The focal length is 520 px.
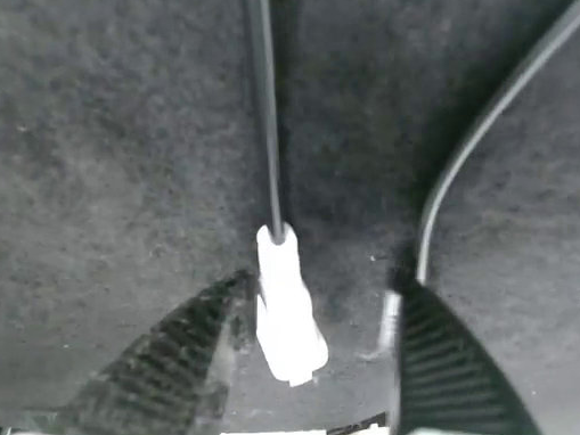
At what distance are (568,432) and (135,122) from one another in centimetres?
29.5

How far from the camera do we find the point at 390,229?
11.4 centimetres

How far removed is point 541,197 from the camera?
106 millimetres

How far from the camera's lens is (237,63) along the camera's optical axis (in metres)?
0.076

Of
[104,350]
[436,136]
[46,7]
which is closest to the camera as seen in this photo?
[46,7]

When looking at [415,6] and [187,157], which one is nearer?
[415,6]

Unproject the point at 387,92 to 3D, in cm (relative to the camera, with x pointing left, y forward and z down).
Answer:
(-1.6, 8.2, -2.0)

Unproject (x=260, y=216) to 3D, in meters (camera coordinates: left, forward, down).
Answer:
(0.006, 0.109, 0.000)

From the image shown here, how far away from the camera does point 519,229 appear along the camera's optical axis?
11.5 cm

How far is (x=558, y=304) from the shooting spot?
148 millimetres

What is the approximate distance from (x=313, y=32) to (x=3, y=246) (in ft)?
0.280

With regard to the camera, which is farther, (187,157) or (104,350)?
(104,350)

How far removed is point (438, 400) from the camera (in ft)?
0.288

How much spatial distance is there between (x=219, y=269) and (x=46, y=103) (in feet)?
0.190

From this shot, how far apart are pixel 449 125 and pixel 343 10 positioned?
30 millimetres

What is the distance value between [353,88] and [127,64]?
0.034 metres

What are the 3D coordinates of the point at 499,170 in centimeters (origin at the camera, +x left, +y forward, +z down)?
(-4.0, 9.8, -0.9)

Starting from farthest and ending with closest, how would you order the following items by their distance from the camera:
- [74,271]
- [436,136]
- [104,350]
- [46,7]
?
[104,350] → [74,271] → [436,136] → [46,7]

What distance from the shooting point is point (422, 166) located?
0.319 ft

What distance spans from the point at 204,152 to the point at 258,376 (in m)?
0.119

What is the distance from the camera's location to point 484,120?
8.5cm

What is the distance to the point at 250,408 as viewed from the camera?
21.9 centimetres

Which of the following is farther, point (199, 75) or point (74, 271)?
point (74, 271)
